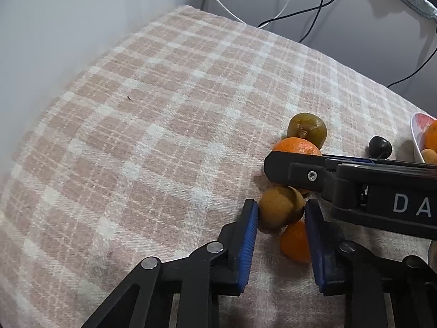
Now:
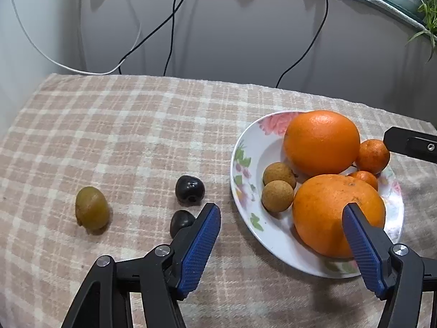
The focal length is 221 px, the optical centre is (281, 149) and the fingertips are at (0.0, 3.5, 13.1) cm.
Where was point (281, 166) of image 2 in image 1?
[433, 151]
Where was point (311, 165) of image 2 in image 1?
out of view
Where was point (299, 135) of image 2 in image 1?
out of view
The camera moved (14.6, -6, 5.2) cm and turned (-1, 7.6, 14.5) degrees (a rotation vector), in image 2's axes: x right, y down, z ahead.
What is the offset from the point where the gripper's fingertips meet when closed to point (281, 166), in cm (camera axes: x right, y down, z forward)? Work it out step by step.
In image 1: (433, 151)
Lens distortion: too large to triangulate
Depth ≈ 18.9 cm
Right of the camera = (x - centre x) × depth / focal length = (281 - 281) × 18.9 / 221 = 0.0 cm
Down from the camera = (y - centre y) × depth / focal length = (166 - 149) × 18.9 / 221 = 1.5 cm
From the fingertips = (right, down, depth) - fingertips = (0.0, 1.5, 18.9) - (0.0, 3.5, 13.1) = (0.0, -2.0, 5.8) cm
Is that point where the fingertips would close? no
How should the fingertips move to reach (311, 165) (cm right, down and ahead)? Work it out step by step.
In image 1: out of view, so can't triangulate
Depth ≈ 19.4 cm
Right of the camera = (x - centre x) × depth / focal length = (311 - 281) × 19.4 / 221 = 2.6 cm
Down from the camera = (y - centre y) × depth / focal length = (165 - 149) × 19.4 / 221 = 1.4 cm
From the fingertips = (right, down, depth) - fingertips = (2.6, 1.4, 19.4) - (0.0, 3.5, 13.1) = (2.6, -2.1, 6.3) cm
Is that point where the fingertips would close? no
